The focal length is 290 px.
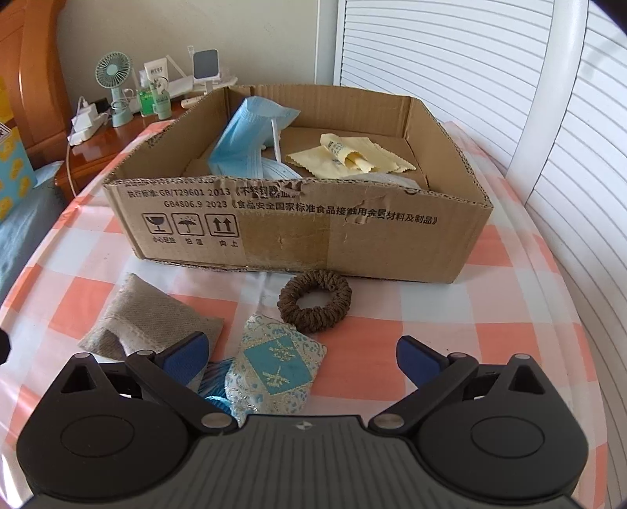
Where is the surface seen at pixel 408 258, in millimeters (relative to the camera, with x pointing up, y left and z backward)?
(6, -67, -179)

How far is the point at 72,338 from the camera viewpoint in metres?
0.167

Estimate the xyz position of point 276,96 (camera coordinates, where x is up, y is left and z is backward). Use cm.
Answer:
(22.0, 3.5, -32.8)

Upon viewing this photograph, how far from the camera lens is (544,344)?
0.527ft

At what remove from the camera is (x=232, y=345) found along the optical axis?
0.171 m

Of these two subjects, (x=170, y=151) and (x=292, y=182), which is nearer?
(x=292, y=182)

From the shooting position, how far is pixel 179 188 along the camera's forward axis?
15.5 centimetres

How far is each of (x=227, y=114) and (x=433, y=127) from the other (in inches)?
10.26

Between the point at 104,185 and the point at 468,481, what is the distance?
223 mm

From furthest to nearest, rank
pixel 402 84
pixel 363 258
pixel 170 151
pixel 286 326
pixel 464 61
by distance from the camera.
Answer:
pixel 402 84
pixel 464 61
pixel 170 151
pixel 363 258
pixel 286 326

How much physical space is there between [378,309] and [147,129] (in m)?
0.475

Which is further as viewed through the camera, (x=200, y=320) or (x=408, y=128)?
(x=408, y=128)

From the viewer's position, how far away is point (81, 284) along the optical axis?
0.658 feet

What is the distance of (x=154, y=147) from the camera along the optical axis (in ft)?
0.679

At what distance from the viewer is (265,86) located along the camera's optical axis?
1.044 ft

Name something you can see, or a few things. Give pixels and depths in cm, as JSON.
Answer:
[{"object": "sachet", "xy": [278, 368], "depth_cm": 14.2}, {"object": "yellow cloth", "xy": [345, 157], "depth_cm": 25.1}, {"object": "pouch", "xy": [153, 321], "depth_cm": 15.0}, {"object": "scrunchie", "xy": [314, 300], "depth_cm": 18.9}, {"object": "box", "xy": [298, 235], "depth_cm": 17.5}]

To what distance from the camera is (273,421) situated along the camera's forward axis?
0.179 ft

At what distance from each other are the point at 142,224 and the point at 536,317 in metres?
0.308
